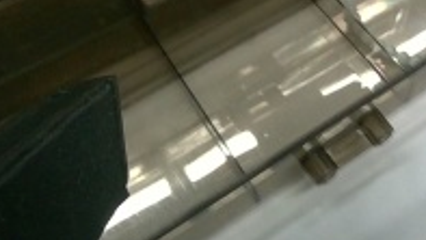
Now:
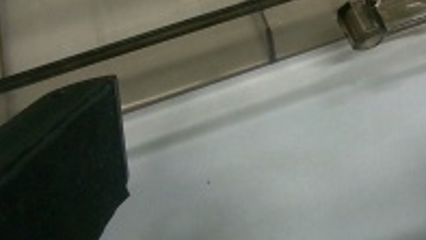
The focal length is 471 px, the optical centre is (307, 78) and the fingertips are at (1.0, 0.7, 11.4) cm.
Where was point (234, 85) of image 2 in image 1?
[234, 227]
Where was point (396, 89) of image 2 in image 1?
[354, 201]
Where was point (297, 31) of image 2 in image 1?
[273, 179]
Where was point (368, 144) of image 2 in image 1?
out of view
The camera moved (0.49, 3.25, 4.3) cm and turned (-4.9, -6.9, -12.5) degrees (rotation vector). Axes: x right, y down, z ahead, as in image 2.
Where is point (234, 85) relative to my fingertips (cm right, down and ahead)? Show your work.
Same point in image 1: (234, 227)
Lens distortion: small
With the camera's turn undone = (234, 227) rotated by (4.9, 6.9, 12.5) degrees = (267, 170)
Parallax in y = 170 - 85 = 85 px
Pixels from centre = 170 - 78 = 92 px
Depth = (focal length × move down - pixels from centre × move ahead) / parallax = (471 × 3.25 - 92 × 4.3) / 85 = (1530.75 - 395.6) / 85 = 1135.15 / 85 = 13.4 cm
Right of the camera = (x - centre x) × depth / focal length = (234 - 307) × 13.4 / 471 = -2.1 cm
Down from the camera = (y - centre y) × depth / focal length = (85 - 78) × 13.4 / 471 = 0.2 cm
From the fingertips = (right, down, depth) - fingertips = (-2.1, 0.2, 13.4) - (1.0, 0.7, 11.4) = (-3.1, -0.5, 2.0) cm
Between the fingers? no
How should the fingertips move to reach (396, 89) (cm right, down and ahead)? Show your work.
Same point in image 1: (354, 201)
Lens distortion: small
With the camera's turn undone = (354, 201) rotated by (4.9, 6.9, 12.5) degrees = (387, 174)
Parallax in y = 174 - 89 = 85 px
Pixels from centre = 174 - 78 = 96 px
Depth = (focal length × move down - pixels from centre × move ahead) / parallax = (471 × 3.25 - 96 × 4.3) / 85 = (1530.75 - 412.8) / 85 = 1117.95 / 85 = 13.2 cm
Right of the camera = (x - centre x) × depth / focal length = (396 - 307) × 13.2 / 471 = 2.5 cm
Down from the camera = (y - centre y) × depth / focal length = (89 - 78) × 13.2 / 471 = 0.3 cm
From the fingertips = (right, down, depth) - fingertips = (2.5, 0.3, 13.2) - (1.0, 0.7, 11.4) = (1.5, -0.4, 1.8) cm
Between the fingers? no
